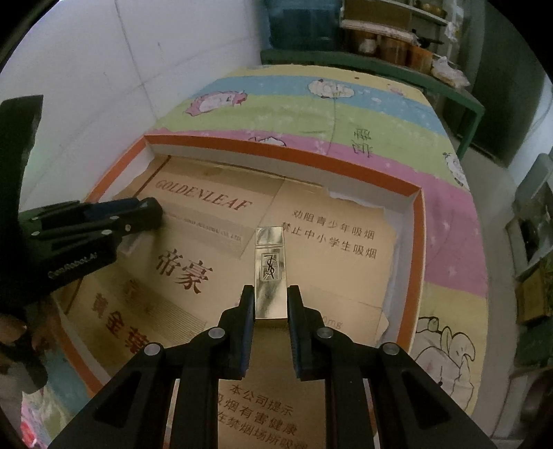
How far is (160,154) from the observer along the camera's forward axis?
228 mm

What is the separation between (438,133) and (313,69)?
1.056ft

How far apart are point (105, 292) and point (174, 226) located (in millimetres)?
89

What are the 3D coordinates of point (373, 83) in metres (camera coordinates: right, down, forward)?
(0.216, -0.330, 0.333)

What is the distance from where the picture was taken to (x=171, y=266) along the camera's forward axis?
5.70 inches

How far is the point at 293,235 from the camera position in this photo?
0.499ft

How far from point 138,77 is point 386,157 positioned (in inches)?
15.93

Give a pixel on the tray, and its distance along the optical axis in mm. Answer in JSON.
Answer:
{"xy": [280, 150], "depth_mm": 165}

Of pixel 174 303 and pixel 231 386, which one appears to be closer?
pixel 231 386

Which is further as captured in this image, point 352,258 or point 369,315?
point 352,258

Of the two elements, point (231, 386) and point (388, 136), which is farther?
point (388, 136)

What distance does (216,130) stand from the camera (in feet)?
0.813

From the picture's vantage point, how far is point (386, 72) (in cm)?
44.9

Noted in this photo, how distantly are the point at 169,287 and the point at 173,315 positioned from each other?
0.021 m

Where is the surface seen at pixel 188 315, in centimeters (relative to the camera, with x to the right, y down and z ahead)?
(-5.6, 5.2, 12.7)

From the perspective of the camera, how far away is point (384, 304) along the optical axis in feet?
0.392

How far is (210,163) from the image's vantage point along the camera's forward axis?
0.205 m

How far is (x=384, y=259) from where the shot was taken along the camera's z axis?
0.443 ft
